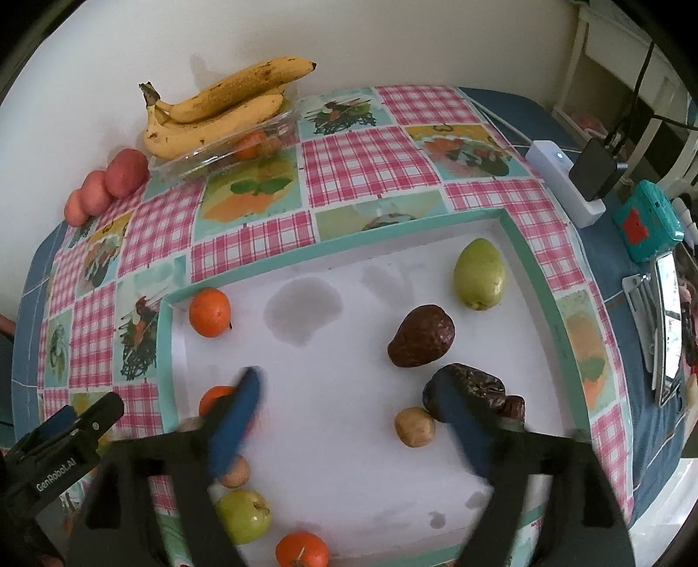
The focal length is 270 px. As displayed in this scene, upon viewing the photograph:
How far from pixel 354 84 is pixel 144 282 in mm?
393

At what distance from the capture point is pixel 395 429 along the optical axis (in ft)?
0.51

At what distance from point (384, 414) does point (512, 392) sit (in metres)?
0.10

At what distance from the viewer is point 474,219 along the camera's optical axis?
0.19 m

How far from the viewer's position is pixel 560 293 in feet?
0.60

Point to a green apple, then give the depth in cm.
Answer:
(243, 516), 11.7 cm

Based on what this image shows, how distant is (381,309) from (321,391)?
2.81 inches

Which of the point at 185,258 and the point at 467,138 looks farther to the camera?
the point at 467,138

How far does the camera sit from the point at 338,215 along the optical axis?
221 millimetres

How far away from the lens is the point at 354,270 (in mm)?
203

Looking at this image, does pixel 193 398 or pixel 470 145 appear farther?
pixel 470 145

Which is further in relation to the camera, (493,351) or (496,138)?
(496,138)

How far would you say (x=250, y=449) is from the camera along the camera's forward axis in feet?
0.54

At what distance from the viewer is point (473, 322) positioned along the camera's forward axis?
0.18m

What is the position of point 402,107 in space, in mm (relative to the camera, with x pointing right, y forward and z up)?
(75, 292, 261)

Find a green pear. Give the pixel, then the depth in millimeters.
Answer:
(479, 274), 160 millimeters

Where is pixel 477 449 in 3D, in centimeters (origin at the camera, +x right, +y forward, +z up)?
(3.8, 6.2, -4.3)

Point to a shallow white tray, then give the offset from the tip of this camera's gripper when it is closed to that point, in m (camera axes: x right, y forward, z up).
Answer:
[518, 312], offset (0.131, 0.050, 0.026)

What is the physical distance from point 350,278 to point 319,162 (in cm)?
13.9

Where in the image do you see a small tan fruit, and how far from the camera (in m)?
(415, 428), 0.142 m

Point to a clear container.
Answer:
(205,162)

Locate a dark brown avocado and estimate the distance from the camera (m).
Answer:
(421, 337), 0.156 m

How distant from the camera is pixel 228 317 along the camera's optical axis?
0.18 meters
